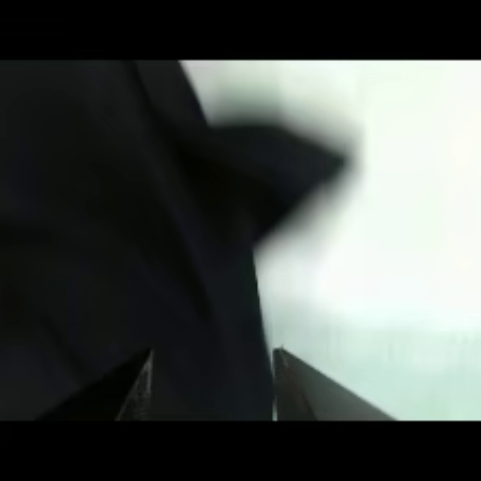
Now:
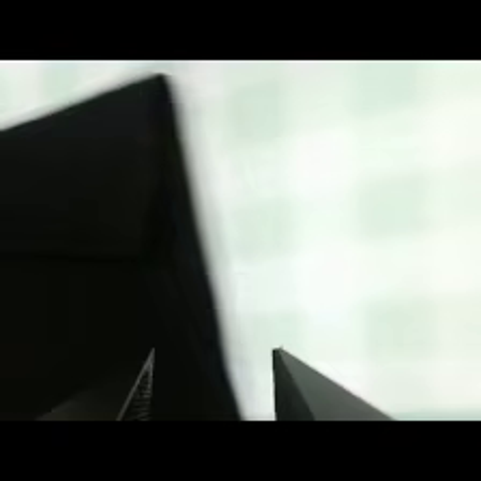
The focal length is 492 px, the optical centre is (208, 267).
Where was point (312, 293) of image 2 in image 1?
[420, 105]
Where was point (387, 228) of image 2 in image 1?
out of view
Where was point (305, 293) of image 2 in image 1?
[410, 105]
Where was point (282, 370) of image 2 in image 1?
on the gripper
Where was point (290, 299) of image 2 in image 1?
[386, 116]
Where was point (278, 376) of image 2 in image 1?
on the gripper
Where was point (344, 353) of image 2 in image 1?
[454, 192]
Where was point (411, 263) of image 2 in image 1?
out of view
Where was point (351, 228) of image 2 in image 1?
out of view
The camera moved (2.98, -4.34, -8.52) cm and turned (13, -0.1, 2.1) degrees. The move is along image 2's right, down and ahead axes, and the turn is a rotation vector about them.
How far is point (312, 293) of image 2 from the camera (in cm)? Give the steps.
In image 1: (420, 105)
Lens distortion: small
Without the rotation = (420, 105) rotated by (-13, 0.1, -2.1) degrees = (407, 215)
Parallax in x = 407 - 312 = 95 px
Pixels from centre = 407 - 208 = 199 px
Depth = (focal length × move right - pixels from centre × move ahead) / parallax = (492 × 2.98 - 199 × (-8.52)) / 95 = (1466.16 - (-1695.48)) / 95 = 3161.64 / 95 = 33.3 cm
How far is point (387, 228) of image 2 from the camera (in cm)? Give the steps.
In image 1: out of view, so can't triangulate
Depth ≈ 30.7 cm
